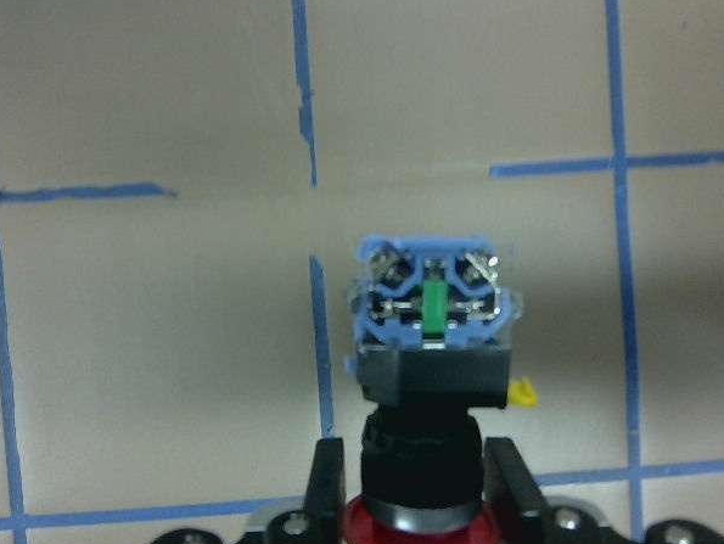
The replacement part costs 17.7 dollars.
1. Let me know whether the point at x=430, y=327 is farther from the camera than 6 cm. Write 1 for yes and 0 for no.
1
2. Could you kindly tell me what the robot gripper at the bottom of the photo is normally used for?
Grasping and holding objects
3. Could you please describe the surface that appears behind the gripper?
It is a plain beige surface marked with blue lines that form a rough grid.
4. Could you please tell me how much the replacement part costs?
The replacement part costs 17.7 dollars.
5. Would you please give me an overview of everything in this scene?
A dark gripper reaches in from the bottom edge, with a bit of red visible at its base. In front of it is a small device with a black body and a light blue, partly clear end that has a green piece in the middle and metal parts around it, with a small yellow piece beside it. Behind these is a beige surface with blue lines running across it, some of them broken by gaps.
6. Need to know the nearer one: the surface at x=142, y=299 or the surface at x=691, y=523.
The surface at x=691, y=523
